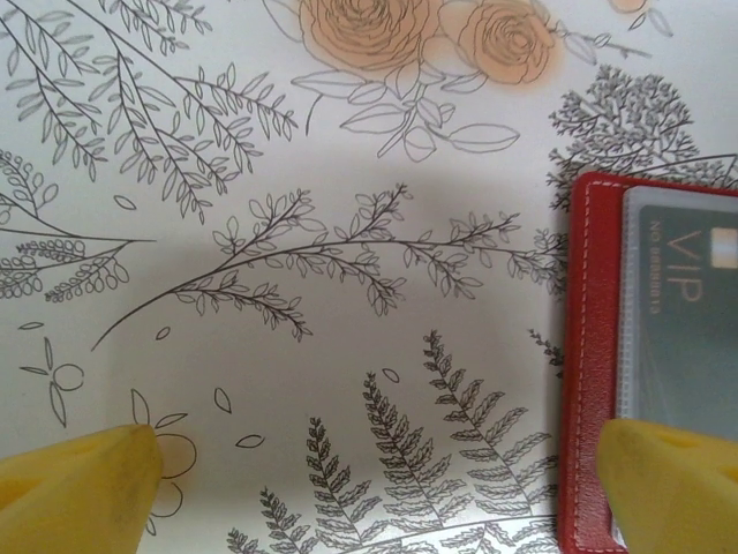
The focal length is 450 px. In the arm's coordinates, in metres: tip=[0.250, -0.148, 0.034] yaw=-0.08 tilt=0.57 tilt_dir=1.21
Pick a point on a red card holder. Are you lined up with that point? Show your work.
Red card holder: at (595, 224)
Where the gripper would land: (365, 419)
Error right in the image ≈ 0.062 m
Error up in the image ≈ 0.050 m
Image right, in the arm's axes = (cos(yaw), sin(yaw)) = (cos(-0.08), sin(-0.08)) = (0.997, -0.080)
Image up, in the arm's axes = (-sin(yaw), cos(yaw)) = (0.080, 0.997)
Move = error right * image right + error up * image up = 0.062 * (0.997, -0.080) + 0.050 * (0.080, 0.997) = (0.066, 0.045) m
Goal = tip + move = (0.250, -0.148) + (0.066, 0.045) = (0.316, -0.103) m
Length of the move = sqrt(0.066^2 + 0.045^2) = 0.080 m
Lined up (within 0.02 m)? 0.080 >= 0.02, so no
